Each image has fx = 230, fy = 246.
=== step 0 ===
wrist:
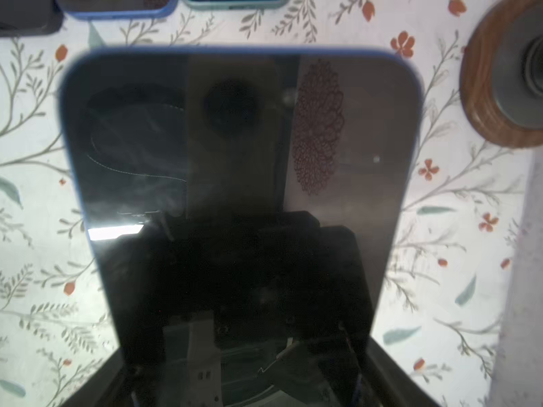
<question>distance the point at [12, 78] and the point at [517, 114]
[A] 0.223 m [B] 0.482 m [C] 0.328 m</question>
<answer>[C]</answer>
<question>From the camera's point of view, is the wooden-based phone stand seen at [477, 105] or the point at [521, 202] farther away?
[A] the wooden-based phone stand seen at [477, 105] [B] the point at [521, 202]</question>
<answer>[B]</answer>
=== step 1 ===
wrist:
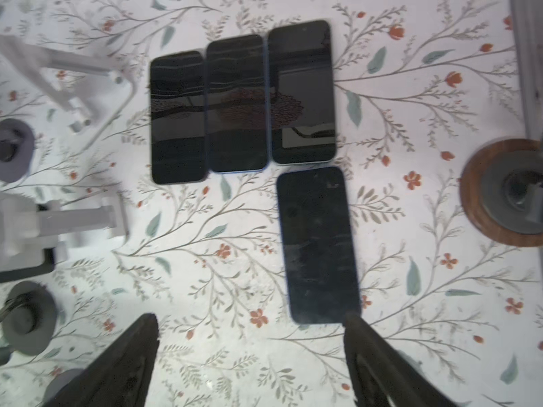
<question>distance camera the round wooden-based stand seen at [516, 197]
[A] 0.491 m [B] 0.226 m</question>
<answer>[B]</answer>
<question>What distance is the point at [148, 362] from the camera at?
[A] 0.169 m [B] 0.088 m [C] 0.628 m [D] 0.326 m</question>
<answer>[B]</answer>
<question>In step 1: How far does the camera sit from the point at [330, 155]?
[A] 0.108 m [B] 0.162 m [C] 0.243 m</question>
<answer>[C]</answer>
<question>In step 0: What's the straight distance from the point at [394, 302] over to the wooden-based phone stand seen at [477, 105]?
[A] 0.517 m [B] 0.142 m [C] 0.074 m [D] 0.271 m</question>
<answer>[B]</answer>
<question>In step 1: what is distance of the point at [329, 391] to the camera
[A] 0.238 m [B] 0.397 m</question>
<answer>[A]</answer>
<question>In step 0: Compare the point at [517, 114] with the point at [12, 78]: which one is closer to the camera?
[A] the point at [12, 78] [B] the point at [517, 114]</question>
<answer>[A]</answer>
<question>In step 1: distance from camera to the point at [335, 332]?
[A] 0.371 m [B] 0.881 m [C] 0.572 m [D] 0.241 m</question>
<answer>[D]</answer>
